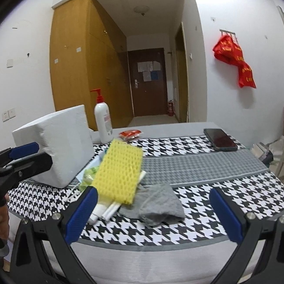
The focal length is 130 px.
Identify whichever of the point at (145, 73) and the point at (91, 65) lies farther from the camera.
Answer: I'd go with the point at (145, 73).
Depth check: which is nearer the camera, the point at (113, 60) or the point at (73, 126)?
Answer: Pretty sure it's the point at (73, 126).
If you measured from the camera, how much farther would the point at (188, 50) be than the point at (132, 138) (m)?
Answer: Close to 1.0 m.
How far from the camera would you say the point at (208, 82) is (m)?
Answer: It's roughly 1.1 m from the lens.
